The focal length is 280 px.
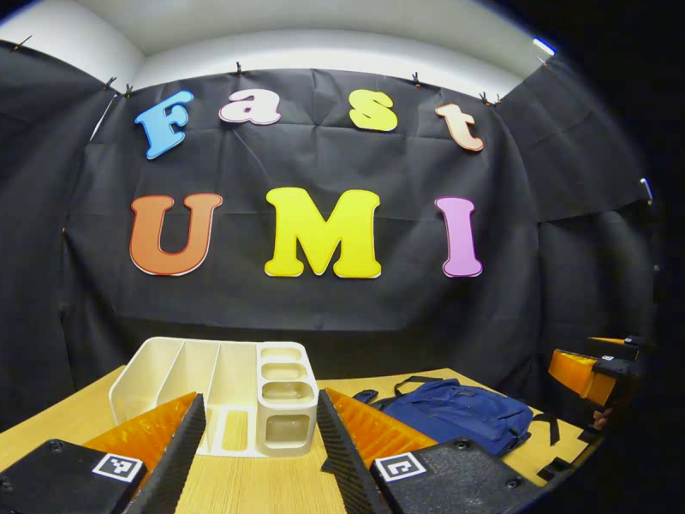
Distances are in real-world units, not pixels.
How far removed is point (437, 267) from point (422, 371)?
38.3 cm

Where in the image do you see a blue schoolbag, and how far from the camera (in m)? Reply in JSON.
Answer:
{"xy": [461, 410], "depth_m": 0.407}

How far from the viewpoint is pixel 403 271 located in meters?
0.830

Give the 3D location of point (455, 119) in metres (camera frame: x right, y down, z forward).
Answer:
(0.528, -0.652, 0.940)

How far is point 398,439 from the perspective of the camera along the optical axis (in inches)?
3.43

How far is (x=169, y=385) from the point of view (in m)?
0.349

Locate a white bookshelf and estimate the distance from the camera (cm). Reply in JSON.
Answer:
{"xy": [200, 380], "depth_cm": 46.8}

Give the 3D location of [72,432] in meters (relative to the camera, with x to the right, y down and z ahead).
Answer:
(-0.447, 0.356, 0.188)

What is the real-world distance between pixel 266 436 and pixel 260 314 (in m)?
0.441

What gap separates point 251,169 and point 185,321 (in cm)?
58.9

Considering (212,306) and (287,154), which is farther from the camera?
(287,154)

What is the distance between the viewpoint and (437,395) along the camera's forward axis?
0.479 meters

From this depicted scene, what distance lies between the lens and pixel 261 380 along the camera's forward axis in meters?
0.395

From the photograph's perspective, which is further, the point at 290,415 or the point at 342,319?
the point at 342,319

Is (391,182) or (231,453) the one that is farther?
(391,182)

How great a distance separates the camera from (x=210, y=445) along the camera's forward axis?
1.059 ft

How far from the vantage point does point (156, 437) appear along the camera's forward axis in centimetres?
6.5

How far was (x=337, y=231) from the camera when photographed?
0.822 metres

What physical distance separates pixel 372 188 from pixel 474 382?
76.3 centimetres
